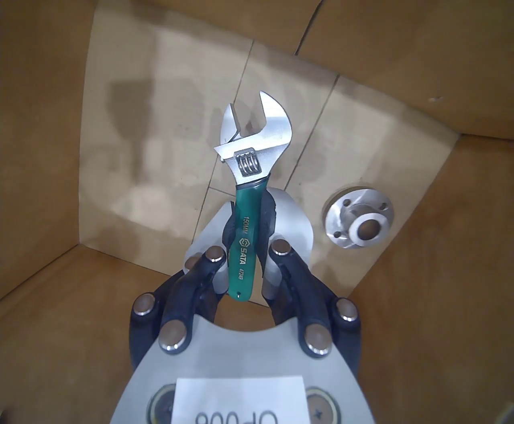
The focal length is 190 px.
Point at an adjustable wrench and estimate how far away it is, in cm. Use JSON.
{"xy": [251, 160], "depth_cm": 11.3}
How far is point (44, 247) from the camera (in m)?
0.16
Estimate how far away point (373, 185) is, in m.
0.15
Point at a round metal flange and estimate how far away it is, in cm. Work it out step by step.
Position in the image: (360, 223)
Edges: (323, 222), (393, 212)
Size in pixels = √((393 - 323)² + (222 - 212)²) = 71 px
Real size ≈ 5.9 cm
Depth = focal length × real size / size in pixels = 190 × 5.9 / 71 = 15.8 cm
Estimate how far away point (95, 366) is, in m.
0.12
